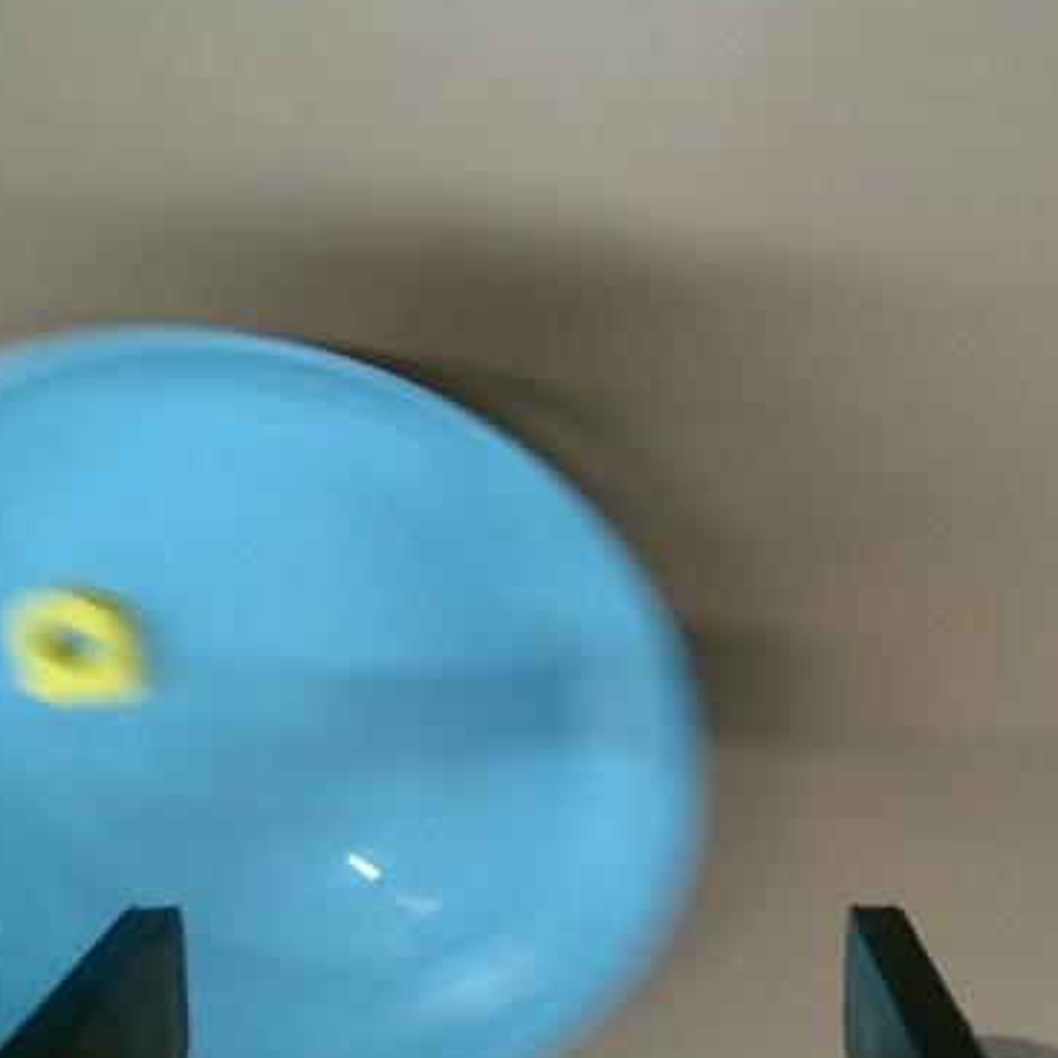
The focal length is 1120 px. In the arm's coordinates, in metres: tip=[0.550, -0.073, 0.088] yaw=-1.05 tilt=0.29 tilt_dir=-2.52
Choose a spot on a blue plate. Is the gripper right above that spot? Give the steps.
Blue plate: at (498, 755)
Going straight down, the gripper lands at: (530, 640)
Offset right in the image ≈ -0.007 m
Offset up in the image ≈ -0.029 m
Image right, in the arm's axes = (cos(yaw), sin(yaw)) = (cos(-1.05), sin(-1.05)) = (0.498, -0.867)
Image up, in the arm's axes = (-sin(yaw), cos(yaw)) = (0.867, 0.498)
Move = offset right × image right + offset up × image up = -0.007 × (0.498, -0.867) + (-0.029) × (0.867, 0.498) = (-0.029, -0.008) m
Goal = tip + move = (0.550, -0.073) + (-0.029, -0.008) = (0.521, -0.081) m
Distance to move = √((-0.029)² + (-0.008)²) = 0.030 m
Lined up (within 0.02 m)? 0.030 ≥ 0.02, so no
